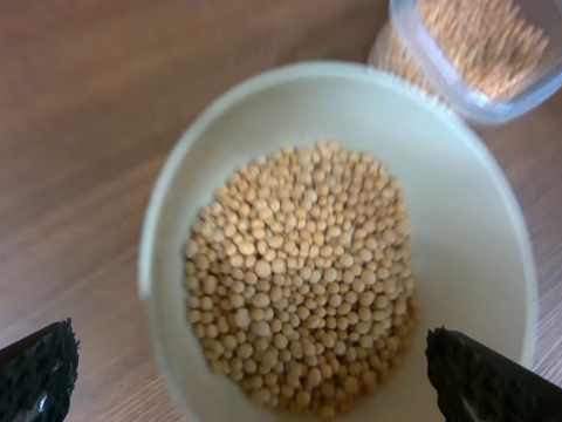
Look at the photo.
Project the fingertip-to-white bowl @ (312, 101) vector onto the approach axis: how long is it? Close to 109 millimeters.
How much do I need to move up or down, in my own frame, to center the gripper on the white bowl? Move 41 millimeters up.
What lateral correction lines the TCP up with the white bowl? 24 millimeters to the right or so.
